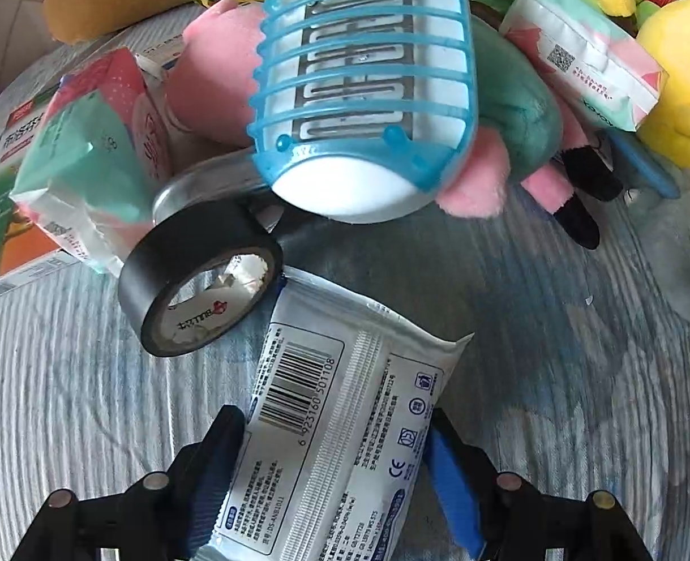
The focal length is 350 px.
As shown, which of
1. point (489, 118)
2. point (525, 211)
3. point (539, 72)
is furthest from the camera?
point (525, 211)

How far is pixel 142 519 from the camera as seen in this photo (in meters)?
0.051

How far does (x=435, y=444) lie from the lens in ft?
0.309

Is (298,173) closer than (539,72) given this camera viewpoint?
Yes

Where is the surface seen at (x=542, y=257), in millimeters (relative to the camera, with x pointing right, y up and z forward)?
(97, 14, 152)

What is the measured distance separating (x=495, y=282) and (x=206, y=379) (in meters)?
0.127

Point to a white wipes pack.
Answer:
[330, 451]

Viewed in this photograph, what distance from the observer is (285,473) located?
0.296 feet

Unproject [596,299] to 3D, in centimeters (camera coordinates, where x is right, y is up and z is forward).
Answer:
(12.9, -0.5, 14.4)

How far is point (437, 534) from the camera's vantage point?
10.0 cm

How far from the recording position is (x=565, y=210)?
0.492ft

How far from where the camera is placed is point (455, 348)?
0.369 ft

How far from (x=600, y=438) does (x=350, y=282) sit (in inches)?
5.40

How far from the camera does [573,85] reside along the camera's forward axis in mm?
104

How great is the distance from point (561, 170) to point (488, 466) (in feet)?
0.464

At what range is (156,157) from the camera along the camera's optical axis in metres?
0.127

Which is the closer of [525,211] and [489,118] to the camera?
[489,118]

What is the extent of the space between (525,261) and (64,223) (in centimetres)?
19.5

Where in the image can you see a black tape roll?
[202, 281]

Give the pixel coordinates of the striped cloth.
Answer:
(18, 423)
